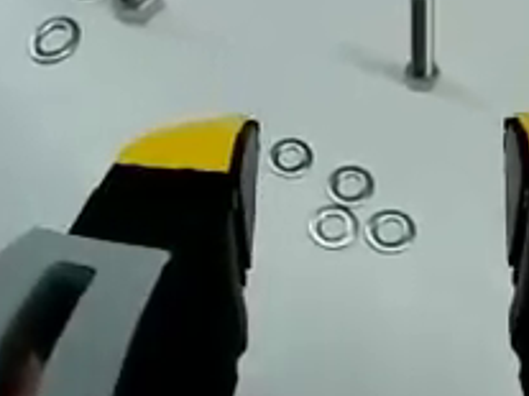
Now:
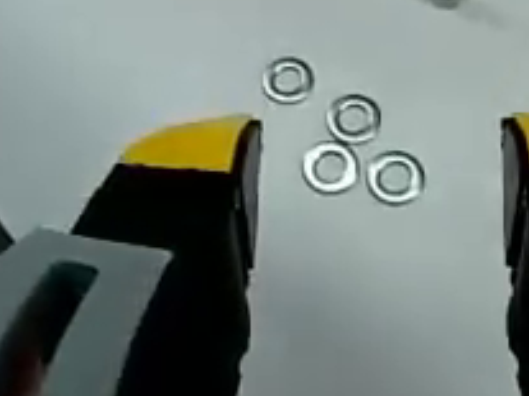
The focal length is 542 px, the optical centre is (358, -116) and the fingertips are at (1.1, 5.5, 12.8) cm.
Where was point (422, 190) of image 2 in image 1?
[414, 240]
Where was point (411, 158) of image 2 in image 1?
[403, 215]
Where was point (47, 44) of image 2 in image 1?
[63, 134]
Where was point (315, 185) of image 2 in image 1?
[319, 241]
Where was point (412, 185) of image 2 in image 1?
[405, 237]
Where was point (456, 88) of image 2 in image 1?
[440, 155]
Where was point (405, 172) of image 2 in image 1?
[397, 227]
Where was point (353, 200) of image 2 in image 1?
[353, 252]
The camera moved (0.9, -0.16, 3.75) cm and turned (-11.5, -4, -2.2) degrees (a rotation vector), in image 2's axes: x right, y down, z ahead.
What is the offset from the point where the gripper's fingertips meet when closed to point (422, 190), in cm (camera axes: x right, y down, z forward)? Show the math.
Same point in image 1: (414, 240)
Lens distortion: too large to triangulate
Depth ~ 15.8 cm
Right of the camera ~ 2.1 cm
Down from the camera ~ 10.2 cm
Offset = (right, down, depth) - fingertips = (2.1, 10.2, 15.8) - (1.1, 5.5, 12.8) = (1.0, 4.7, 3.0) cm
Between the fingers? no
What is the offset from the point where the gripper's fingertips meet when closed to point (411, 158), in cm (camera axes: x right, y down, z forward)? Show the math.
Same point in image 1: (403, 215)
Lens distortion: too large to triangulate
Depth ~ 16.7 cm
Right of the camera ~ 1.8 cm
Down from the camera ~ 9.4 cm
Offset = (right, down, depth) - fingertips = (1.8, 9.4, 16.7) - (1.1, 5.5, 12.8) = (0.7, 3.9, 3.9) cm
Between the fingers? no
